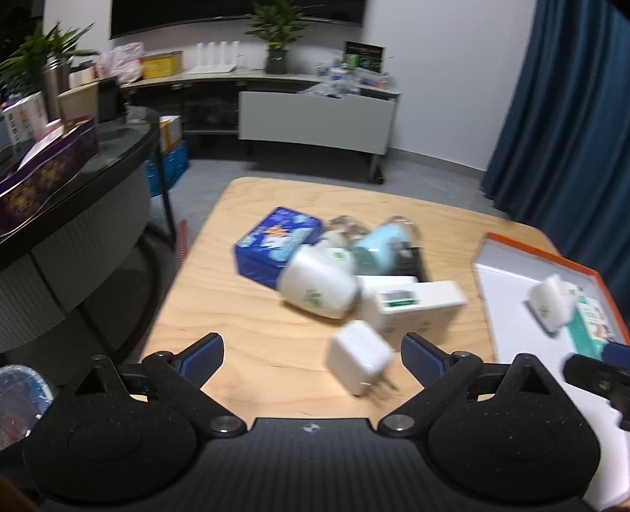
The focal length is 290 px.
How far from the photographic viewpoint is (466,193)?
1.429 meters

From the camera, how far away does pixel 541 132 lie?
3.276ft

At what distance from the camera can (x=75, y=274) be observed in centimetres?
35.4

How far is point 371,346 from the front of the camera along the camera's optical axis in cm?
18.2

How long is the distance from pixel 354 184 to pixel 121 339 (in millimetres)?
1106

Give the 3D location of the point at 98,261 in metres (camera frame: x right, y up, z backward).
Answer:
(-0.368, 0.018, -0.399)

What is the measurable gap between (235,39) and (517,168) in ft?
5.209

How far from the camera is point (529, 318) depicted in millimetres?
269

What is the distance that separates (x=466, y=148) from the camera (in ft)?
4.929

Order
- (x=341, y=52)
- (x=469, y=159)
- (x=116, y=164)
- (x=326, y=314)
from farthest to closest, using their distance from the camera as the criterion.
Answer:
1. (x=469, y=159)
2. (x=341, y=52)
3. (x=116, y=164)
4. (x=326, y=314)

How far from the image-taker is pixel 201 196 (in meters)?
1.084

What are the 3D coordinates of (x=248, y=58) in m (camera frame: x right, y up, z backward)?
(-0.339, 1.092, -1.181)

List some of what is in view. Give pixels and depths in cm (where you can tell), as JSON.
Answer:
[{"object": "white charger plug", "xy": [360, 357], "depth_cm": 18.0}, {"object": "blue tin", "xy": [276, 246], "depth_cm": 26.1}, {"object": "light-blue jar", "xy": [378, 246], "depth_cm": 26.4}, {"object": "white plug-in vaporiser", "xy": [319, 290], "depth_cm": 21.9}, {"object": "dark glass-topped counter", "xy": [71, 221]}, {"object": "wooden table", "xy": [252, 327], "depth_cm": 23.1}]

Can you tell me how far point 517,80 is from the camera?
3.650 feet

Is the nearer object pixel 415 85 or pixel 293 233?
pixel 293 233

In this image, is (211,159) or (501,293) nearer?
(501,293)

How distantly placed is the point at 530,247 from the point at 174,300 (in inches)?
16.29

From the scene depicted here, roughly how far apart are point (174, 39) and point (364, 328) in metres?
1.739
